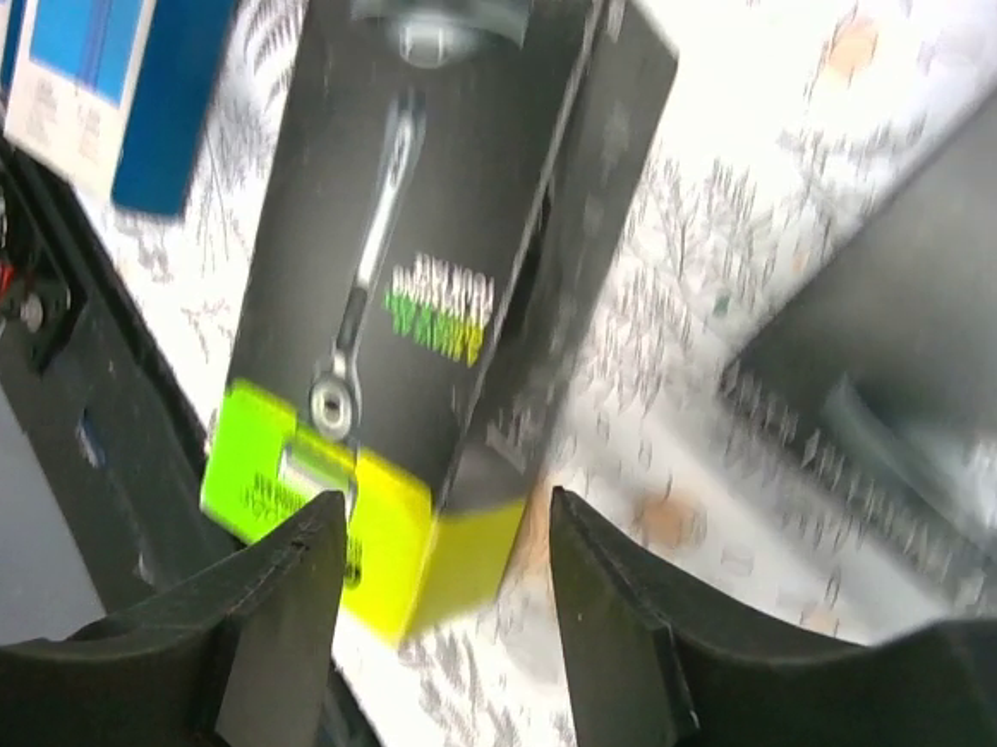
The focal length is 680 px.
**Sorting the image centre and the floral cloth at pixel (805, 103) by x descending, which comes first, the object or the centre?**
the object

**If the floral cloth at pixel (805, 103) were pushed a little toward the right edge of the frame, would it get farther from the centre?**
yes

